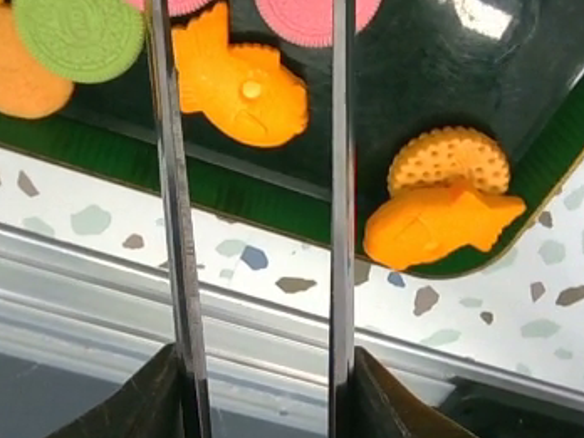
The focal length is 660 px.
If you tore the picture into two strips with a vertical tear separating the orange fish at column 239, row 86 from the green round, which strip would the green round be on, the left or right strip? left
If the green round and the orange fish swapped places, which way would the orange fish have to move across the image, left or right? left
